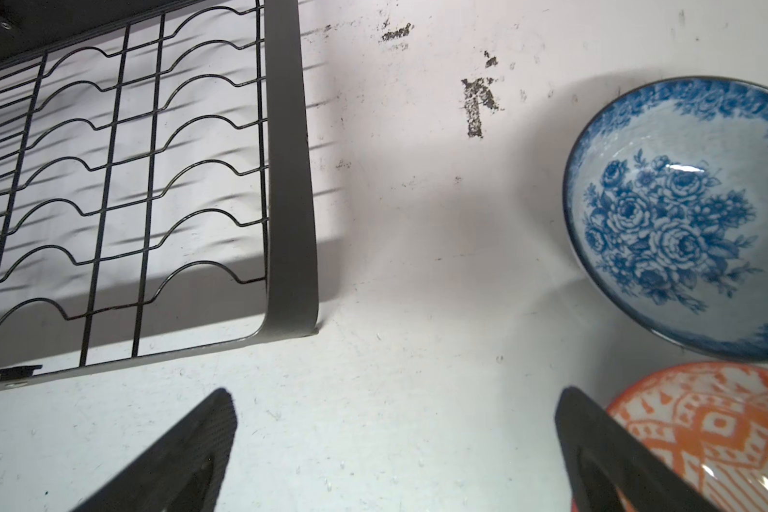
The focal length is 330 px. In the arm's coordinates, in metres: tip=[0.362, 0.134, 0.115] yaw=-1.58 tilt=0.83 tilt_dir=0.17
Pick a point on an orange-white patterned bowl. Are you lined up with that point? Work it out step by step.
Orange-white patterned bowl: at (749, 433)
Spot straight below the gripper: (427, 372)
Offset right in the image ≈ 0.140 m
Offset up in the image ≈ -0.020 m
Image right, in the arm's axes = (cos(yaw), sin(yaw)) = (cos(-1.58), sin(-1.58)) = (-0.009, -1.000)
Image up, in the arm's axes = (-sin(yaw), cos(yaw)) = (1.000, -0.009)
Move = offset right * image right + offset up * image up = 0.140 * (-0.009, -1.000) + (-0.020) * (1.000, -0.009) = (-0.021, -0.140) m
Goal = tip + move = (0.362, 0.134) + (-0.021, -0.140) = (0.341, -0.006) m
Length of the move = sqrt((-0.021)^2 + (-0.140)^2) = 0.142 m
Lined up (within 0.02 m)? 0.142 >= 0.02, so no
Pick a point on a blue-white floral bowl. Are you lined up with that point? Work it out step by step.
Blue-white floral bowl: at (713, 180)
Spot straight below the gripper: (427, 372)
Offset right in the image ≈ 0.159 m
Offset up in the image ≈ 0.091 m
Image right, in the arm's axes = (cos(yaw), sin(yaw)) = (cos(-1.58), sin(-1.58)) = (-0.009, -1.000)
Image up, in the arm's axes = (-sin(yaw), cos(yaw)) = (1.000, -0.009)
Move = offset right * image right + offset up * image up = 0.159 * (-0.009, -1.000) + 0.091 * (1.000, -0.009) = (0.090, -0.160) m
Goal = tip + move = (0.362, 0.134) + (0.090, -0.160) = (0.452, -0.026) m
Length of the move = sqrt(0.090^2 + (-0.160)^2) = 0.184 m
Lined up (within 0.02 m)? 0.184 >= 0.02, so no
